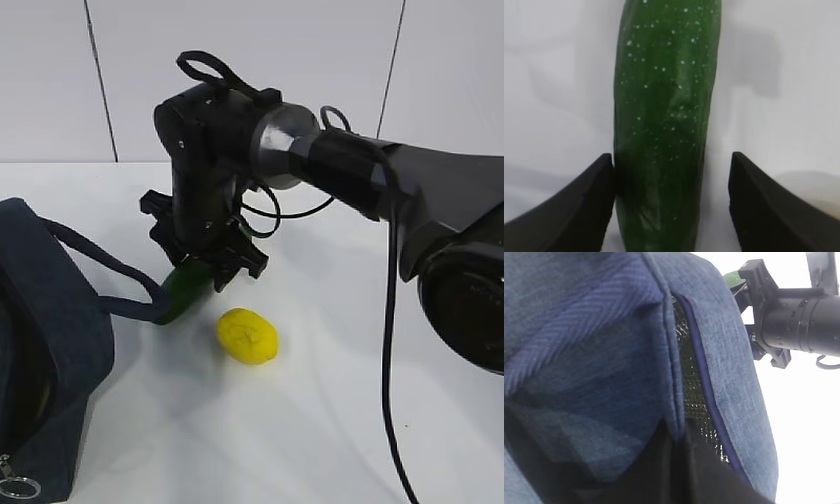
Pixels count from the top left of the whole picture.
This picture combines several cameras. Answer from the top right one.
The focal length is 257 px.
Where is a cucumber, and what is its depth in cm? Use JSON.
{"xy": [664, 120], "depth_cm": 10.1}
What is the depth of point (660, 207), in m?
0.111
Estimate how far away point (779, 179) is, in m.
0.147
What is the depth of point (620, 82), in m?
0.106
